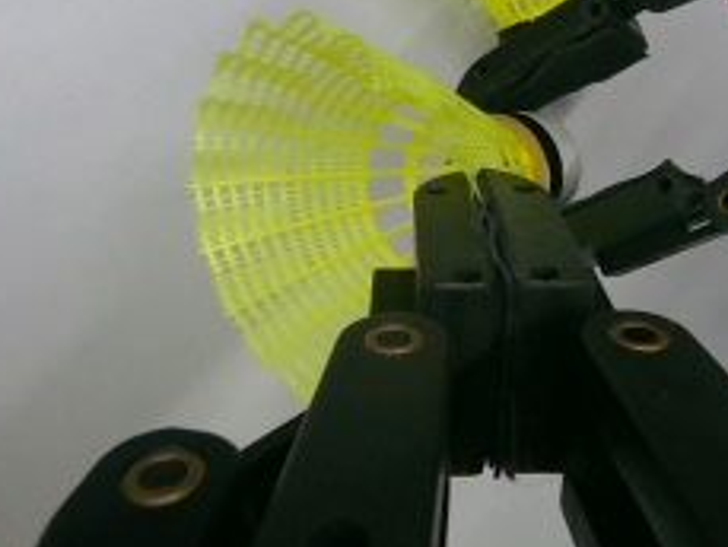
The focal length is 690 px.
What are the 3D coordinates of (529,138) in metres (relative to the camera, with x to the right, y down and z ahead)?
(0.037, -0.030, 0.150)

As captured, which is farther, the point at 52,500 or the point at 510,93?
the point at 52,500

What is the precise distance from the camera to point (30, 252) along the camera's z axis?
20.7 cm

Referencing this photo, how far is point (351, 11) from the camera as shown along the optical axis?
0.235 meters

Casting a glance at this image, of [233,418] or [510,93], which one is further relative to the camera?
[233,418]

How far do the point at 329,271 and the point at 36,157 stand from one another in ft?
0.391

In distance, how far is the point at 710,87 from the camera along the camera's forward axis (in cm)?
24.9

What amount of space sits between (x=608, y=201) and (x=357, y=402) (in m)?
0.079

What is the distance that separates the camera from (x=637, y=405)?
0.210ft

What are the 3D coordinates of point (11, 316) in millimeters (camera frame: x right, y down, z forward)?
(-98, 12, 203)

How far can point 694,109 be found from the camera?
0.809 ft

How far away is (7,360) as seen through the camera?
0.200 metres

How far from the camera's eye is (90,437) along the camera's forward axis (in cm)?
19.9

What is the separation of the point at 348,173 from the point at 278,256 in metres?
0.022

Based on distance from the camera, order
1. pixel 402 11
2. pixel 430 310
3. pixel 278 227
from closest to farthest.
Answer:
pixel 430 310, pixel 278 227, pixel 402 11

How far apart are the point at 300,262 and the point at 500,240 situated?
55 mm

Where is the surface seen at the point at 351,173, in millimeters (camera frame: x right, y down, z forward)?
(-2, -21, 143)

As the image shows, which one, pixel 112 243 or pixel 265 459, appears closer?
pixel 265 459

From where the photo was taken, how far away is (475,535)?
20.7 cm

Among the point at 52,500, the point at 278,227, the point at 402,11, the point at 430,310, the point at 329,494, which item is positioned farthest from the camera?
the point at 402,11

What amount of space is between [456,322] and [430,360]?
0.012 m

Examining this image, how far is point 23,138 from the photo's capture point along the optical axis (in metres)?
0.212

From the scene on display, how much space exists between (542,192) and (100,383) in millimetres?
145
